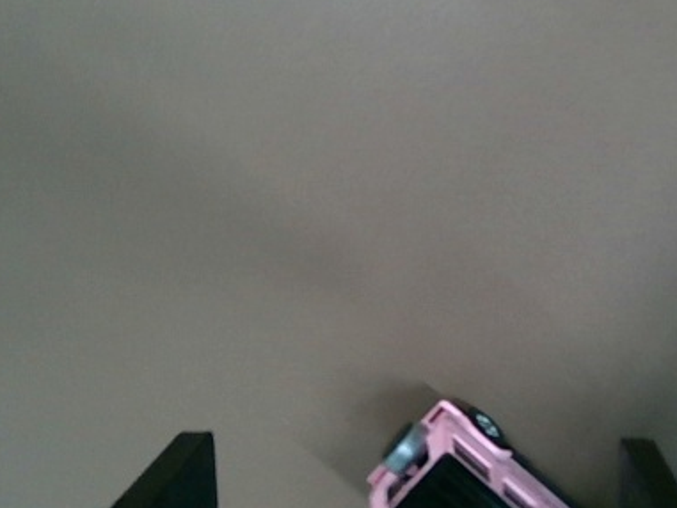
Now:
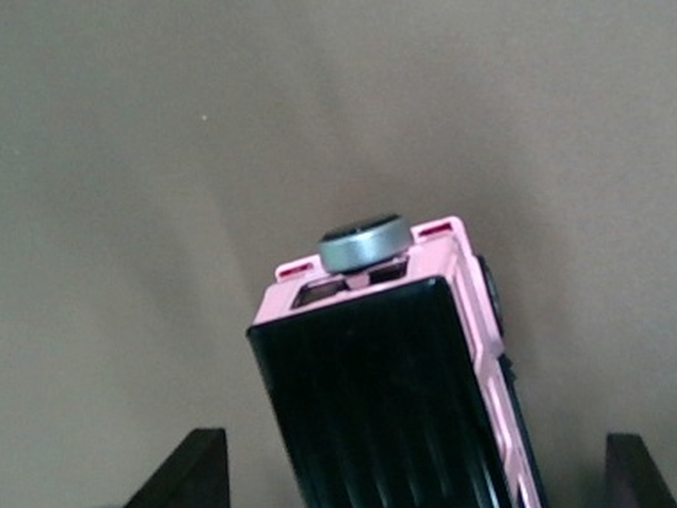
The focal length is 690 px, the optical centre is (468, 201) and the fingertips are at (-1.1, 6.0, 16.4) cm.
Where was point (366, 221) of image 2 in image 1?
[398, 434]
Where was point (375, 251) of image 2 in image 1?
[411, 450]
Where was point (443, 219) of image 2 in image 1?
[437, 405]
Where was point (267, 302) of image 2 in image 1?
[374, 507]
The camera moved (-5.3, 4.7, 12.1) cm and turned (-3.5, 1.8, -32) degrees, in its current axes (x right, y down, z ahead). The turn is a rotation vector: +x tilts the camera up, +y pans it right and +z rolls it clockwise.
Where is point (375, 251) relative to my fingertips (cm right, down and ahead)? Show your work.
Match in image 1: (411, 450)
Lens distortion: small
Without the rotation = (411, 450) rotated by (3.5, -1.8, 32) degrees = (281, 334)
Parallax in x = 281 − 375 = -94 px
Pixels from centre = 281 − 468 = -187 px
Depth = (focal length × move right − pixels from centre × move ahead) / parallax = (690 × (-5.3) − (-187) × 12.1) / (-94) = (-3657 − (-2262.7)) / (-94) = -1394.3 / (-94) = 14.8 cm
Right of the camera = (x − centre x) × depth / focal length = (375 − 468) × 14.8 / 690 = -2.0 cm
Down from the camera = (y − centre y) × depth / focal length = (251 − 201) × 14.8 / 690 = 1.1 cm
From the fingertips = (right, down, depth) − fingertips = (-2.0, 1.1, 14.8) − (-1.1, 6.0, 16.4) = (-0.9, -4.9, -1.6) cm
Between the fingers? no
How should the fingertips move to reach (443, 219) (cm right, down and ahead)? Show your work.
Match in image 1: (437, 405)
Lens distortion: small
Without the rotation = (437, 405) rotated by (3.5, -1.8, 32) degrees = (326, 310)
Parallax in x = 326 − 443 = -117 px
Pixels from centre = 326 − 468 = -142 px
Depth = (focal length × move right − pixels from centre × move ahead) / parallax = (690 × (-5.3) − (-142) × 12.1) / (-117) = (-3657 − (-1718.2)) / (-117) = -1938.8 / (-117) = 16.6 cm
Right of the camera = (x − centre x) × depth / focal length = (443 − 468) × 16.6 / 690 = -0.6 cm
Down from the camera = (y − centre y) × depth / focal length = (219 − 201) × 16.6 / 690 = 0.4 cm
From the fingertips = (right, down, depth) − fingertips = (-0.6, 0.4, 16.6) − (-1.1, 6.0, 16.4) = (0.5, -5.6, 0.2) cm
Between the fingers? no
